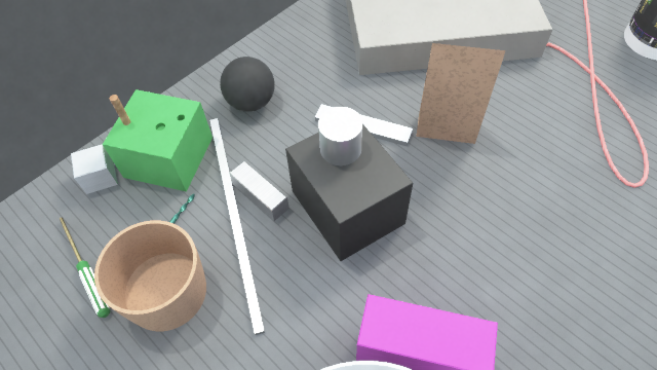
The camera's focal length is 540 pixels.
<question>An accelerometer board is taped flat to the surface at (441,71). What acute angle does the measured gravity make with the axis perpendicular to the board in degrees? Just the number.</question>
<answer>90</answer>
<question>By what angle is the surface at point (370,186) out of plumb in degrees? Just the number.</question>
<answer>90</answer>
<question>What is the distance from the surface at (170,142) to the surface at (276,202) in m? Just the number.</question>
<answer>0.111</answer>
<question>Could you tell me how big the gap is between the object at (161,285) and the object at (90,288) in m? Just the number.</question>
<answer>0.012</answer>
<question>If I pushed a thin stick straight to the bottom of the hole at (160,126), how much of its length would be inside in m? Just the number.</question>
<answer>0.005</answer>
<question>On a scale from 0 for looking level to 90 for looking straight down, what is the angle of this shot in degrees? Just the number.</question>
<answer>57</answer>
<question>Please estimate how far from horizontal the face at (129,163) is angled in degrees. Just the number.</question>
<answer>90</answer>
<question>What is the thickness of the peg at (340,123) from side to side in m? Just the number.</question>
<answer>0.036</answer>
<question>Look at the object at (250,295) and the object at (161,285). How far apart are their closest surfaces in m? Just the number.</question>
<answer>0.032</answer>
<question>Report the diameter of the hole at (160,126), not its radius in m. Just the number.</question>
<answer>0.009</answer>
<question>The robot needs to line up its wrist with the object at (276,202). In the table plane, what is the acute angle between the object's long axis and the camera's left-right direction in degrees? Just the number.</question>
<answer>44</answer>
